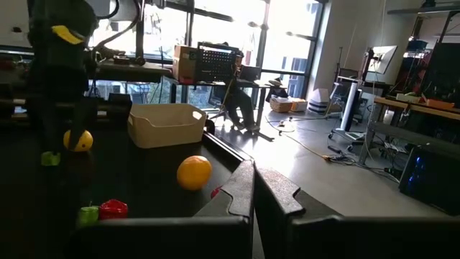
From the wrist camera, does the round yellow-orange fruit at (195, 167) show up left or right of the gripper?
A. right B. left
=> B
With 20 cm more along my pointing direction, would I still be short of the round yellow-orange fruit at (195, 167)?
A. Yes B. No
=> A
